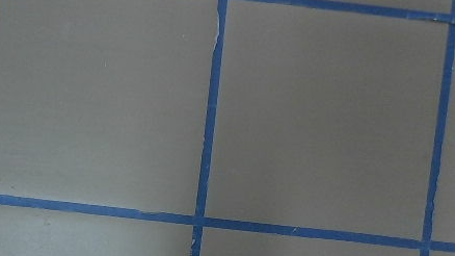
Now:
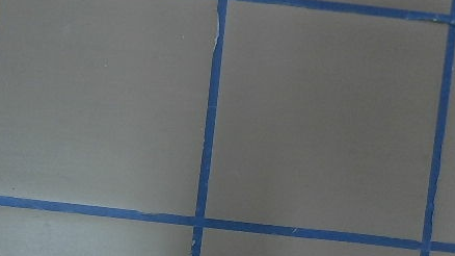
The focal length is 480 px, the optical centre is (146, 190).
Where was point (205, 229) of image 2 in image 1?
[204, 228]
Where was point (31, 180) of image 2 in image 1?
[31, 179]
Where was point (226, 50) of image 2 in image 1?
[227, 49]
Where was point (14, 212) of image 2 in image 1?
[13, 211]
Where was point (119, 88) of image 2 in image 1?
[120, 87]
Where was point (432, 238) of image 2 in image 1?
[432, 238]
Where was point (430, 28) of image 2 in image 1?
[431, 28]
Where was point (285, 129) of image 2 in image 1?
[285, 128]
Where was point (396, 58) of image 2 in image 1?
[396, 58]
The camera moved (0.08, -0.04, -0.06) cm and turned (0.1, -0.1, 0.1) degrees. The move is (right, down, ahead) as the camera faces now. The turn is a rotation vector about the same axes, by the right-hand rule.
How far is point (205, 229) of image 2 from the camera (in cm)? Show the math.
Match in image 1: (204, 228)
Lens distortion: small
Without the rotation = (204, 228) rotated by (-0.1, 0.1, -0.1) degrees = (205, 229)
Parallax in x = 205 - 205 = 0 px, too small to triangulate
Depth ≈ 50.5 cm
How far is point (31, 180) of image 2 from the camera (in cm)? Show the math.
Match in image 1: (31, 179)
Lens distortion: small
Without the rotation = (31, 179) rotated by (-0.1, 0.1, -0.1) degrees = (32, 180)
Parallax in x = 32 - 31 = 1 px, too small to triangulate
Depth ≈ 50.3 cm
